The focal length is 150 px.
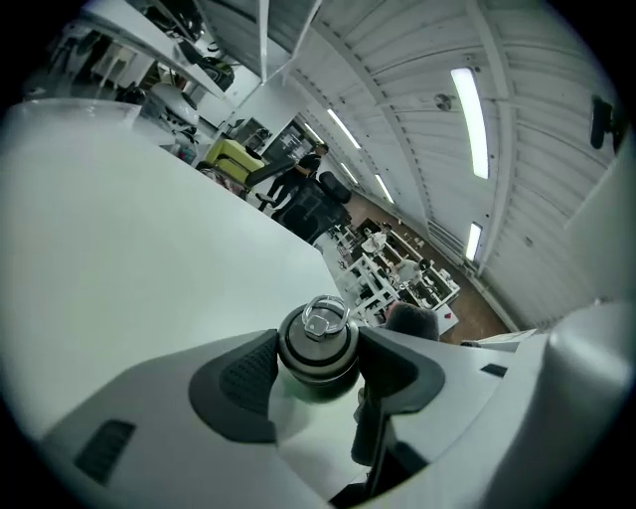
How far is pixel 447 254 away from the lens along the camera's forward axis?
11.806ft

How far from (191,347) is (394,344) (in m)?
0.173

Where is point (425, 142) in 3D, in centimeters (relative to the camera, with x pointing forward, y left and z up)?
(188.9, -188.7, 197.0)

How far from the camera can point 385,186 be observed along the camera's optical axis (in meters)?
4.208

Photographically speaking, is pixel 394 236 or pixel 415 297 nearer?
pixel 415 297

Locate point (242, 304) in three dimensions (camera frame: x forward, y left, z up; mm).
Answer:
(193, 103, -68)

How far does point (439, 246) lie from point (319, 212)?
4373mm

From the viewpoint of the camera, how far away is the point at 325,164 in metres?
5.097

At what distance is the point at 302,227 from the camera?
137.8 cm

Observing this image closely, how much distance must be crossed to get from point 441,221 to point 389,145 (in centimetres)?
236.0

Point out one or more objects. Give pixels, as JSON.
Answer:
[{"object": "fluorescent strip light", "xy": [473, 119]}, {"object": "white ribbed ceiling", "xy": [398, 61]}]

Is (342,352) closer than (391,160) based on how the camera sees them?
Yes

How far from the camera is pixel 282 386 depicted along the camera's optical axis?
0.143 meters

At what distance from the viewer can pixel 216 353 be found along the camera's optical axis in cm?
6.3

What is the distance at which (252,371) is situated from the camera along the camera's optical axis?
7.3 cm

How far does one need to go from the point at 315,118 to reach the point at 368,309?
20.813 ft

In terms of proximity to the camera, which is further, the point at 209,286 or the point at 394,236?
the point at 394,236

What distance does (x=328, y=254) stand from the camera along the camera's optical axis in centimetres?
380.9
